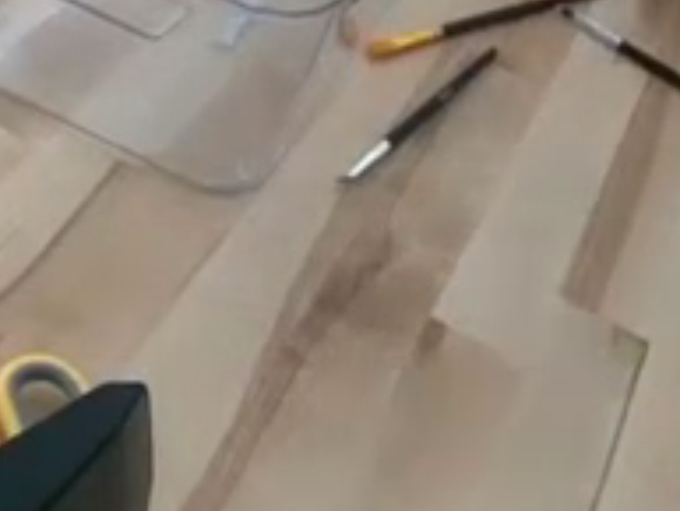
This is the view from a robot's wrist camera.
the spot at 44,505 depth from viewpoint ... 3 in
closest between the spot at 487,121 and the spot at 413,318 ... the spot at 413,318
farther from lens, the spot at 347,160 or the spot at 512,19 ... the spot at 512,19
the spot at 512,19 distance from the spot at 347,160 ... 6 in
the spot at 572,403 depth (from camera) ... 18 in
